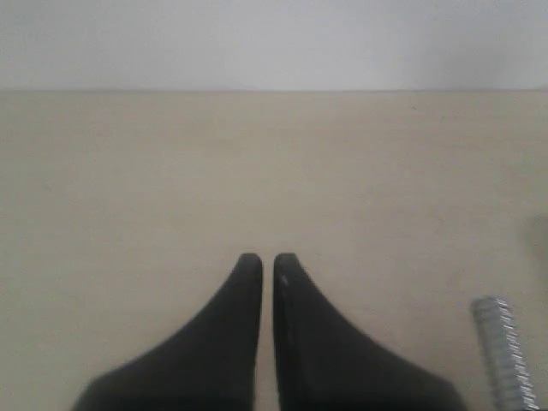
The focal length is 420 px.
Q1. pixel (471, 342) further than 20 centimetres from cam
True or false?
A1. True

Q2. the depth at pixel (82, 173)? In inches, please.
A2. 17 inches

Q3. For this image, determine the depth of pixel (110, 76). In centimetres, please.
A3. 49 centimetres

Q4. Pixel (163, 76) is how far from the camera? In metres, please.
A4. 0.50 metres

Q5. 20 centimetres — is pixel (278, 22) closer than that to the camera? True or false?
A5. False

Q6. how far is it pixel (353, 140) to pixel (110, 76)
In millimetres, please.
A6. 290 millimetres

